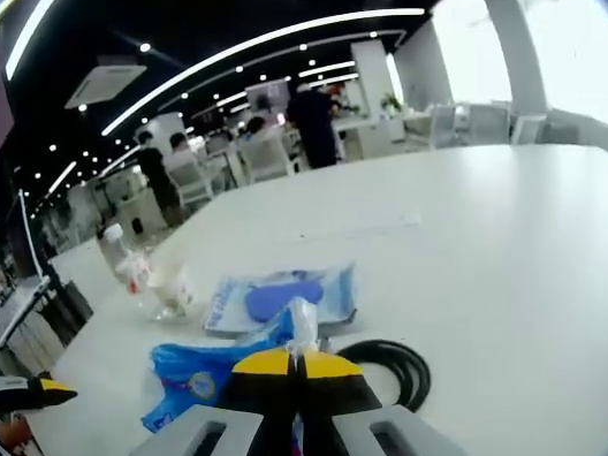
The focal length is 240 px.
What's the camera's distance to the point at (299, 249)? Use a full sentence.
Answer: In this image, the depth of the point at (299, 249) is roughly 0.449 meters.
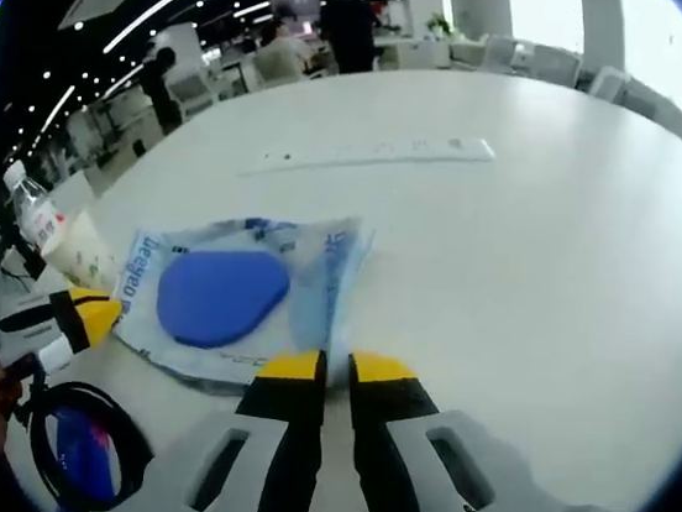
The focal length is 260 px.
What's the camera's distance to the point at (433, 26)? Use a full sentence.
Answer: In this image, the depth of the point at (433, 26) is roughly 1.918 meters.
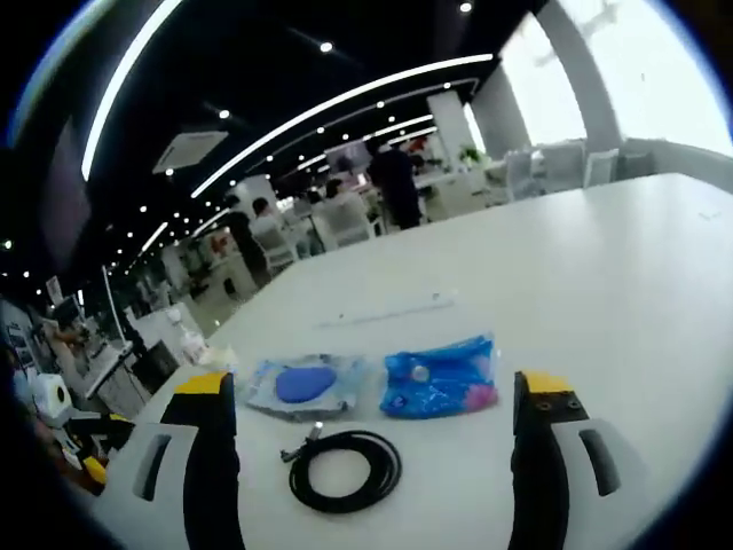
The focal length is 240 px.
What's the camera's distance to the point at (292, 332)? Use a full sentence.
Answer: In this image, the depth of the point at (292, 332) is roughly 0.507 meters.
